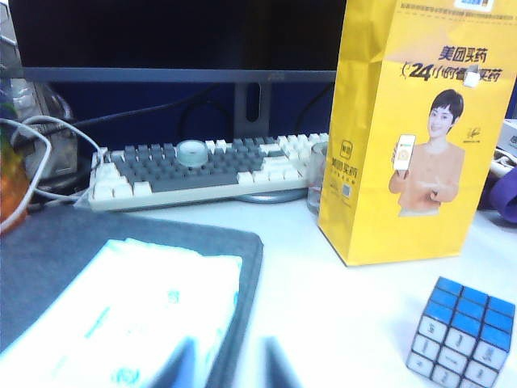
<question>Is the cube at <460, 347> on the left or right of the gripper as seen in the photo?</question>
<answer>Right.</answer>
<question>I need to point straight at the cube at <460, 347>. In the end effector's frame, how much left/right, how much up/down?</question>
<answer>Right: 5.8 inches, down: 5.7 inches.</answer>
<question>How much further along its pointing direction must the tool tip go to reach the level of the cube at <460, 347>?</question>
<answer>4.5 inches.</answer>
